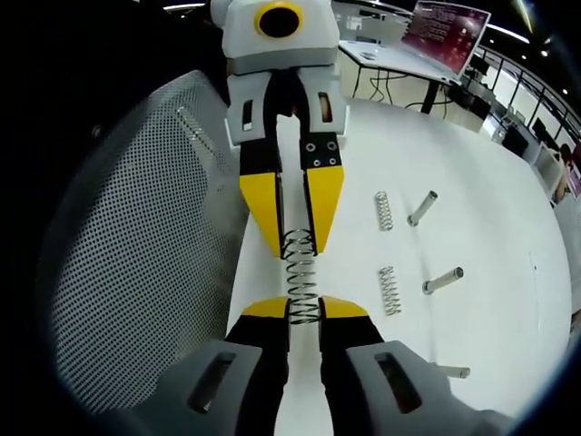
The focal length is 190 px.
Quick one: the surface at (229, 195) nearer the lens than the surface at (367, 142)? Yes
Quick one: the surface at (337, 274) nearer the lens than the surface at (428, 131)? Yes
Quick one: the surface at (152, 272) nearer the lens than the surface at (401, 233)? Yes
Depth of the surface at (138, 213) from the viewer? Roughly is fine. The depth is 0.12 m.
